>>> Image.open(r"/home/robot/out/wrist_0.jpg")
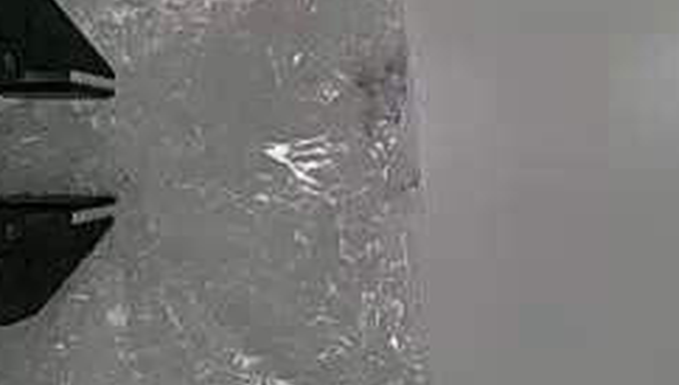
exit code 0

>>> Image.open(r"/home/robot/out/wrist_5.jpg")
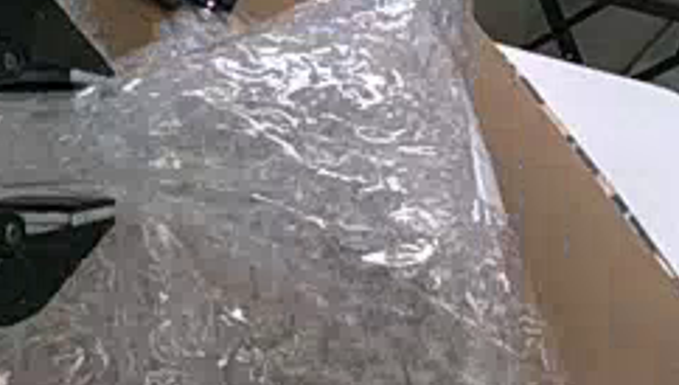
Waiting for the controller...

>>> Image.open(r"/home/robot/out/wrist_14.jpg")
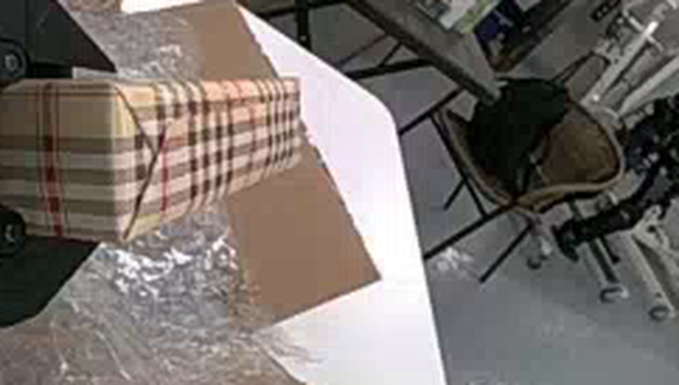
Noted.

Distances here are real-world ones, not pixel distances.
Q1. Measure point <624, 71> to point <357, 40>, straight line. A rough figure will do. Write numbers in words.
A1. one thousand eight hundred forty-nine millimetres

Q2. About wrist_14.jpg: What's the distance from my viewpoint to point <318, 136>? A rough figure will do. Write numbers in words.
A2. six hundred eighty-nine millimetres

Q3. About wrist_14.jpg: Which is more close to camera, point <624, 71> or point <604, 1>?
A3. point <624, 71>

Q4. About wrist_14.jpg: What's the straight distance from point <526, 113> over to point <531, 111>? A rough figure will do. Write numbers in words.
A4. twenty millimetres

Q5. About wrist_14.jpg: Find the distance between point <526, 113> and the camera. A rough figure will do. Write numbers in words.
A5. one thousand nine hundred eighty-two millimetres

